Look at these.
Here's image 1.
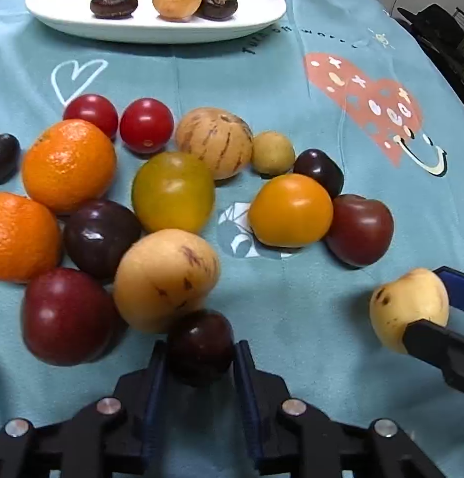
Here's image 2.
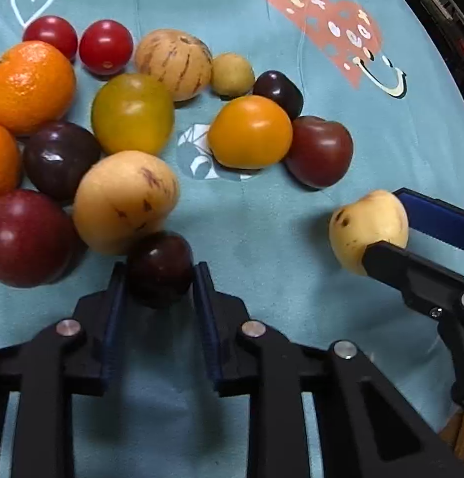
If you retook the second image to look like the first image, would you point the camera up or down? Up
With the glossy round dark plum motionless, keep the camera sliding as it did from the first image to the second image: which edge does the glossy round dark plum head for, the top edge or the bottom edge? The top edge
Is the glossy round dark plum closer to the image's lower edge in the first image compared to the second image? Yes
